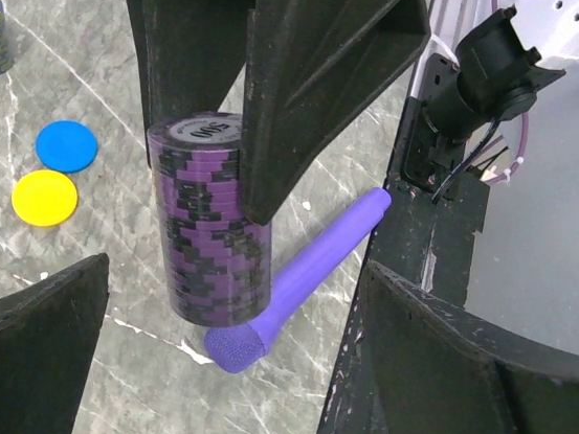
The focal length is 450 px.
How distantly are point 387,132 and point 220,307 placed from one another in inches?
16.30

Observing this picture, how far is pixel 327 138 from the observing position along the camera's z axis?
14.4cm

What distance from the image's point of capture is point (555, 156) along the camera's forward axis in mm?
617

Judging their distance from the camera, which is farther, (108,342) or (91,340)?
(108,342)

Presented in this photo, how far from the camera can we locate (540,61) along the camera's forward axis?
1.324 feet

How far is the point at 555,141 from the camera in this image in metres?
0.63

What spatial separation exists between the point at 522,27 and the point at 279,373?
367 millimetres

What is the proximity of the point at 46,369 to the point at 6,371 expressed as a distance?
1.7 centimetres

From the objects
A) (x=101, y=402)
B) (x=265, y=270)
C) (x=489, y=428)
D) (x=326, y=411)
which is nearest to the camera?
(x=489, y=428)

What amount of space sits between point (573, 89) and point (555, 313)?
0.36 metres

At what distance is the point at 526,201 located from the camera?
1.850 feet

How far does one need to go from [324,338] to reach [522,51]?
1.015ft

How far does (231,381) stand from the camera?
0.37 metres

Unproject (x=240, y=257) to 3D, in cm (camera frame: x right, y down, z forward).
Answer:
(-1.7, 1.4, 15.0)

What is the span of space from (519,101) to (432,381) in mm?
408

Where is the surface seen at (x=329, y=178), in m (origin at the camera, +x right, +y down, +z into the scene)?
(0.040, -0.040, 0.474)

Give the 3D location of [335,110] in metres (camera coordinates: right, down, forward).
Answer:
(0.014, -0.034, 0.145)

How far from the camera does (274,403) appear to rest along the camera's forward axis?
37.4 cm

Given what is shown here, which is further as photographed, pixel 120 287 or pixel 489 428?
pixel 120 287

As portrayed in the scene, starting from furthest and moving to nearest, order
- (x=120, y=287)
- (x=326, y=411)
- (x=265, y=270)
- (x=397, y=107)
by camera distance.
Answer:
(x=397, y=107) → (x=326, y=411) → (x=120, y=287) → (x=265, y=270)

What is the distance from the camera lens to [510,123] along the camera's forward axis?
1.986 feet

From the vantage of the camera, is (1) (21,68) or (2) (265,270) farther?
(1) (21,68)

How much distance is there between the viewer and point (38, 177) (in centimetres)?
35.8
